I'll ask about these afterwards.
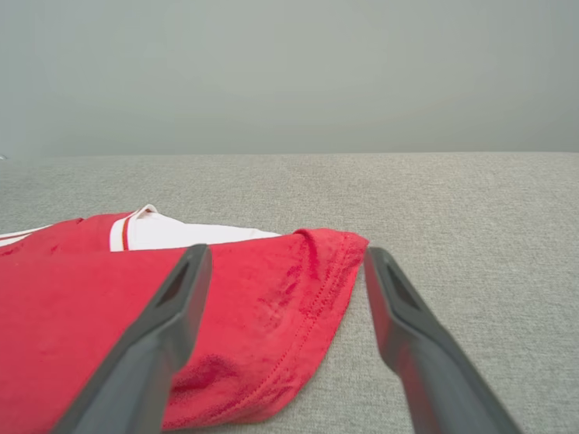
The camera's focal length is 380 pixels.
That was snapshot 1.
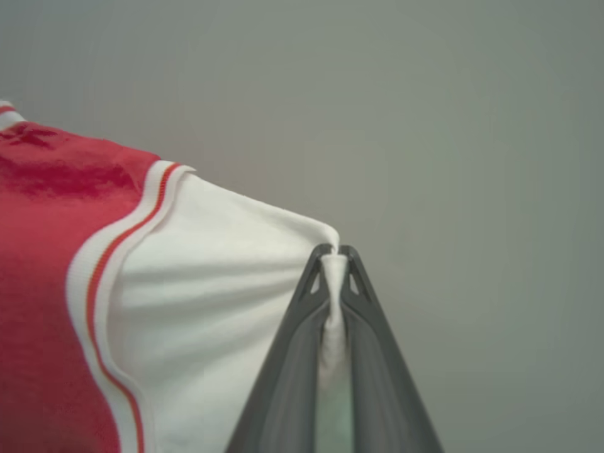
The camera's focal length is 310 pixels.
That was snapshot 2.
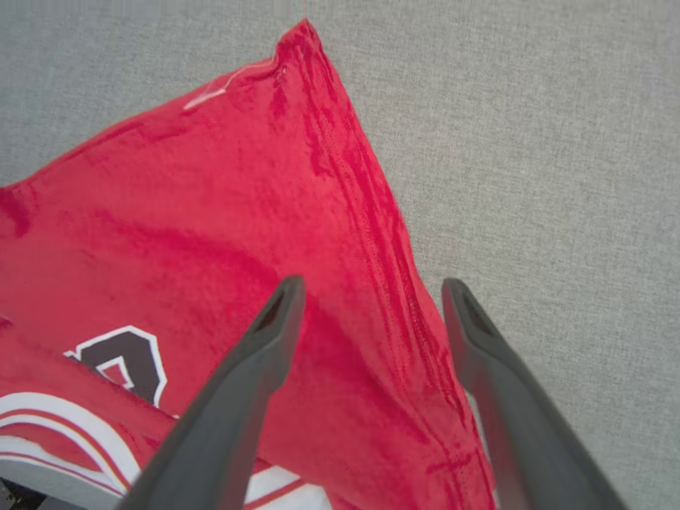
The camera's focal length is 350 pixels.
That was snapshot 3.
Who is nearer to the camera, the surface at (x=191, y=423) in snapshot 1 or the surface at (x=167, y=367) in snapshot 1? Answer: Pretty sure it's the surface at (x=167, y=367) in snapshot 1.
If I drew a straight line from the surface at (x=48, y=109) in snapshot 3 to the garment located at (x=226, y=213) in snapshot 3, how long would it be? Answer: It comes to 137mm.
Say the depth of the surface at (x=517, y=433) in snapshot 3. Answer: Estimated at 60mm.
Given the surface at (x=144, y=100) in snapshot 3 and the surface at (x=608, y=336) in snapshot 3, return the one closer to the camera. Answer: The surface at (x=608, y=336) in snapshot 3, by the look of it.
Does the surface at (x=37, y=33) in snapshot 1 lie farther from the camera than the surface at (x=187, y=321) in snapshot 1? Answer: Yes.
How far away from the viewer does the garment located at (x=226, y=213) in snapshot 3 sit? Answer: Somewhere near 202mm.
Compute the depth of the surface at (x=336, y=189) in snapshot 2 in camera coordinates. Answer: Around 243mm.
